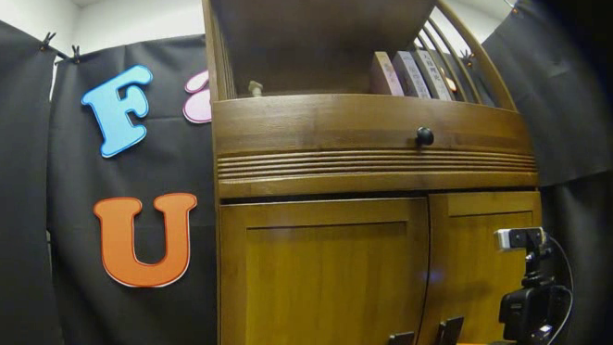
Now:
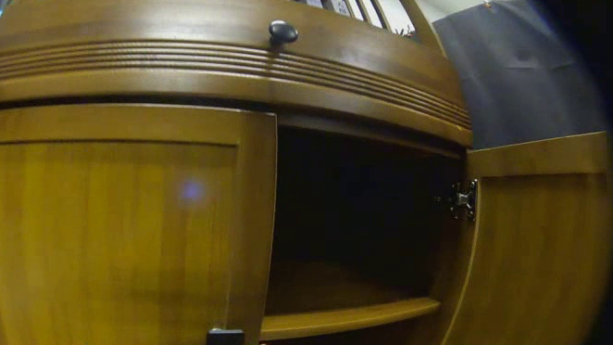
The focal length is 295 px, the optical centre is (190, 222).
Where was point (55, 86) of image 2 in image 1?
[291, 187]
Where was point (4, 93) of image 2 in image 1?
[252, 189]
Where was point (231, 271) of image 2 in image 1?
[403, 302]
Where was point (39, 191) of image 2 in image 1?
[288, 261]
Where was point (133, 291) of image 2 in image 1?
[346, 322]
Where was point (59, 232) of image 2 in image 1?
[302, 287]
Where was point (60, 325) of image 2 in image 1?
out of view
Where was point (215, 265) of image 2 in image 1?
[395, 300]
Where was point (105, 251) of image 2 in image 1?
[331, 297]
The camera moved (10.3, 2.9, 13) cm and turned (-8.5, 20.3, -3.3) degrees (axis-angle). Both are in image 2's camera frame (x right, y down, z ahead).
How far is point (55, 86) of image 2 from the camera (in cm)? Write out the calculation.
Same point in image 1: (291, 187)
Lens distortion: too large to triangulate
Depth ≈ 18.3 cm
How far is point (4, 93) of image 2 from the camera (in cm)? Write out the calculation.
Same point in image 1: (252, 189)
Lens distortion: too large to triangulate
Depth ≈ 17.7 cm
